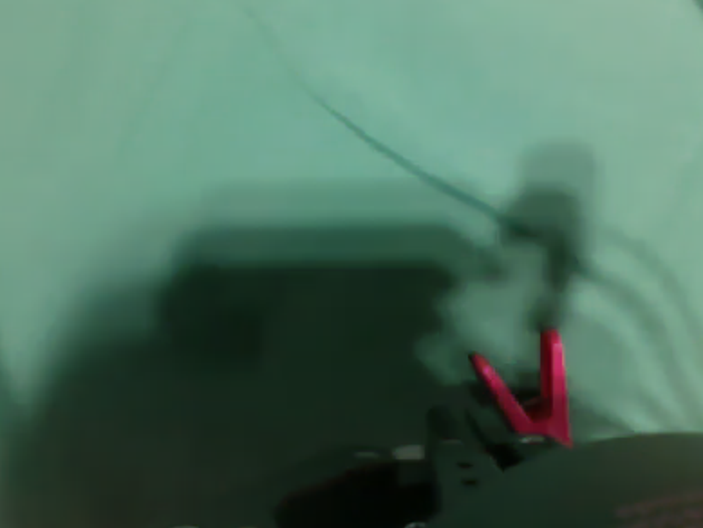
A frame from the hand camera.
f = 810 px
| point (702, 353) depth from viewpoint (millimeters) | 300 |
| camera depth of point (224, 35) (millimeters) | 264 |
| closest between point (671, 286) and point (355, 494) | point (355, 494) |
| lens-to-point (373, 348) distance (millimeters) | 286 |
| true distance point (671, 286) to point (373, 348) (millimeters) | 108 |
